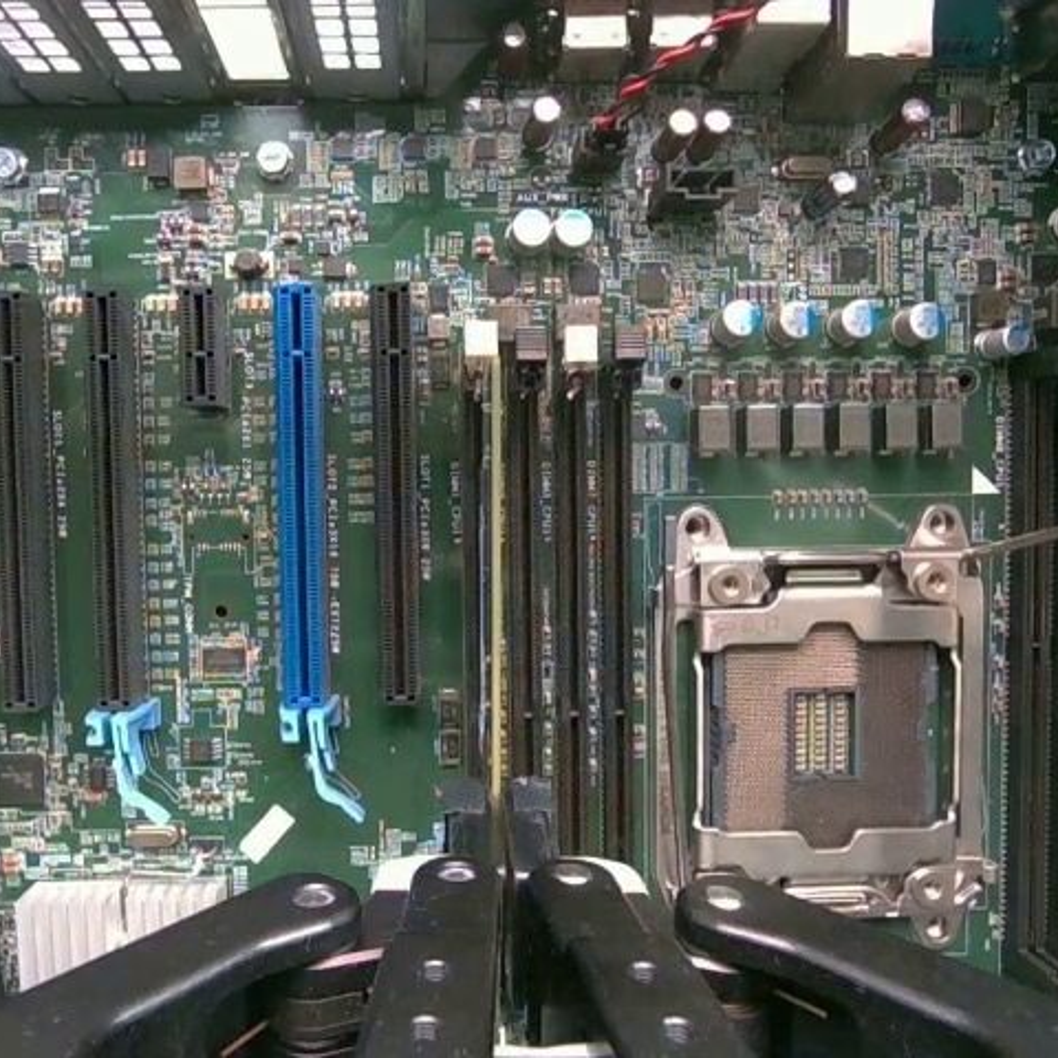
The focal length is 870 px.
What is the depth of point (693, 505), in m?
0.197
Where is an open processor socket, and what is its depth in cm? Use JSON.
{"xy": [823, 726], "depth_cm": 19.7}
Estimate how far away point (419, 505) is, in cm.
19.6
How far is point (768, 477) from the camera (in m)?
0.197
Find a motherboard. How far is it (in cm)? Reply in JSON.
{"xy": [228, 554], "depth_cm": 19.6}
